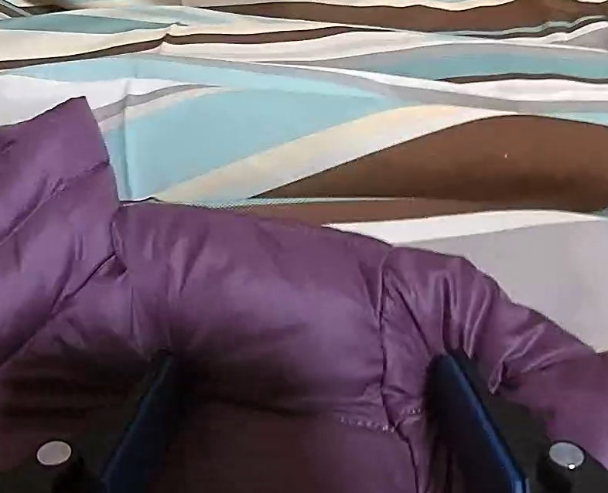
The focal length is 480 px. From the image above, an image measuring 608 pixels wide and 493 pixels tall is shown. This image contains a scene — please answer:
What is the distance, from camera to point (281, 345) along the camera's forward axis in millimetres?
101

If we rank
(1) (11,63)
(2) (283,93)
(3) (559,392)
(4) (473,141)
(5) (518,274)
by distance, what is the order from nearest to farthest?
(3) (559,392)
(5) (518,274)
(4) (473,141)
(2) (283,93)
(1) (11,63)

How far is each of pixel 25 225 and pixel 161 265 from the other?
0.142ft

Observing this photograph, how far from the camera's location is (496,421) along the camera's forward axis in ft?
0.257

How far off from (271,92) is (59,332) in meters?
0.152

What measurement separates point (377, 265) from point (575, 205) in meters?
0.094

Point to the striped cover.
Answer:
(387, 76)

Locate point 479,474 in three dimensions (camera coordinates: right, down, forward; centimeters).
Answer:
(3.2, 4.2, 7.6)

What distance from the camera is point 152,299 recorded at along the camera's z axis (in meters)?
0.107

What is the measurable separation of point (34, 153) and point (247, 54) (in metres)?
0.255

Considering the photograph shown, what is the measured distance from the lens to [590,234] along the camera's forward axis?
0.472ft

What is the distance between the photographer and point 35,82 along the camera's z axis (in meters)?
0.244

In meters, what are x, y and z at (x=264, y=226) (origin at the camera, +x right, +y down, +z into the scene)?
(-0.010, -0.005, 0.119)

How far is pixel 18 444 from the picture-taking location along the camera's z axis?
0.088m

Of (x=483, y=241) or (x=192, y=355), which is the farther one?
(x=483, y=241)

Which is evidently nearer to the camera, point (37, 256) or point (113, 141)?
point (37, 256)

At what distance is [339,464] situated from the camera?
3.57 inches

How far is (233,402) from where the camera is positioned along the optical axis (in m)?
0.105

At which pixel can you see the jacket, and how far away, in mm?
(231, 283), 106 mm
